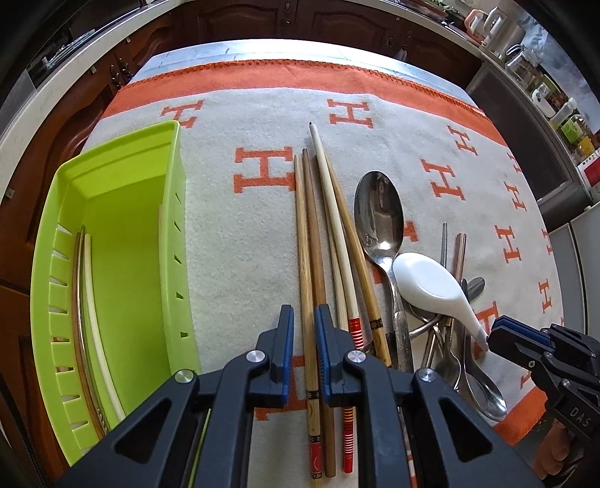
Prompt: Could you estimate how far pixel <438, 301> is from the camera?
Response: 12.9 centimetres

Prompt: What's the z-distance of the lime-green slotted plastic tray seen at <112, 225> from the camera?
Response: 13.2 centimetres

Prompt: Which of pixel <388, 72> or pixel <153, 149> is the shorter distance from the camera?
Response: Pixel <153, 149>

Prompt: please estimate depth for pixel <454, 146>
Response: 21.6 centimetres

